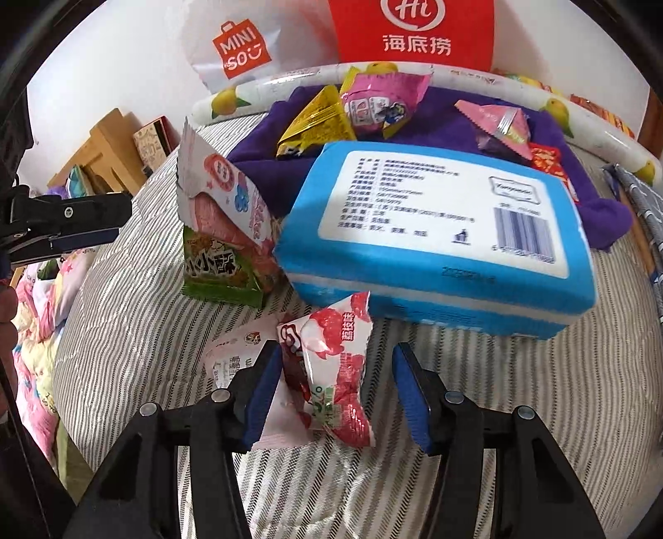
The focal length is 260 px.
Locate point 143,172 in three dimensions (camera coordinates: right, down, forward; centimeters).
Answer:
(-55.8, -31.7, 53.3)

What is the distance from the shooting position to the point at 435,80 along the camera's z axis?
0.229m

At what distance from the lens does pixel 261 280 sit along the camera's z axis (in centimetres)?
15.5

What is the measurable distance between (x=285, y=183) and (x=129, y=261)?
0.207 meters

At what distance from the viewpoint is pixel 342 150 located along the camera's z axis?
0.133 meters

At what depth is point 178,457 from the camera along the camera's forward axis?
0.114 metres

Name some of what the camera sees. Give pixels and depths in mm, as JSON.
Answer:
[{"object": "red-and-white lychee packet", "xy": [332, 373], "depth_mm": 100}, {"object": "blue tissue pack", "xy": [435, 232], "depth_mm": 96}]

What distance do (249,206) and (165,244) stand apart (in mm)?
189

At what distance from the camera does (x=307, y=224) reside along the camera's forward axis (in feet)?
0.362

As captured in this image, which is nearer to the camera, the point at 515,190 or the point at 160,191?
the point at 515,190

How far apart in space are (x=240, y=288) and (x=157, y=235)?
6.23 inches

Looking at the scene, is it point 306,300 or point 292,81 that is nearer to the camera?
point 306,300

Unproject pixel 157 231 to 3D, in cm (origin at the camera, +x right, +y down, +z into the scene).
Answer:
(-20.0, -5.6, 23.1)

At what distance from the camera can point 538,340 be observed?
0.386ft

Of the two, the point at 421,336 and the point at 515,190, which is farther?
the point at 421,336

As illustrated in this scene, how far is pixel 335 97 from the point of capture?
0.180 metres

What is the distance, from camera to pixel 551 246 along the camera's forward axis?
0.274 feet

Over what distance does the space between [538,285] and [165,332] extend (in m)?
0.231
